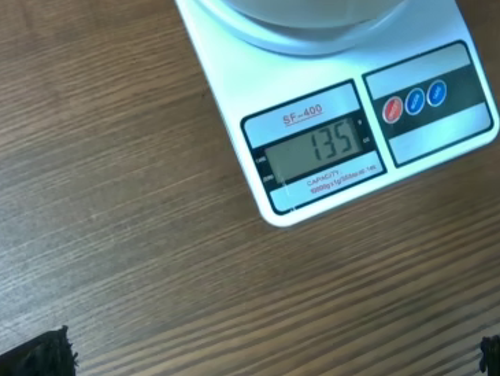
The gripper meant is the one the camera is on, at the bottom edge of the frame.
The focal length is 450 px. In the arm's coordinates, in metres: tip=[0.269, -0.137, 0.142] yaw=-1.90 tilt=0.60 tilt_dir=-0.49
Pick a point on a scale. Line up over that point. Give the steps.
Scale: pixel (400, 132)
Where the gripper would land: (257, 298)
Offset right in the image: about 0.077 m
Offset up in the image: about 0.093 m
Image right, in the arm's axes = (cos(yaw), sin(yaw)) = (cos(-1.90), sin(-1.90)) = (-0.323, -0.946)
Image up, in the arm's axes = (-sin(yaw), cos(yaw)) = (0.946, -0.323)
Move = offset right * image right + offset up * image up = 0.077 * (-0.323, -0.946) + 0.093 * (0.946, -0.323) = (0.063, -0.103) m
Goal = tip + move = (0.269, -0.137) + (0.063, -0.103) = (0.332, -0.240) m
Length of the move = sqrt(0.063^2 + (-0.103)^2) = 0.121 m
Lined up before moving (within 0.02 m)? 0.121 >= 0.02, so no
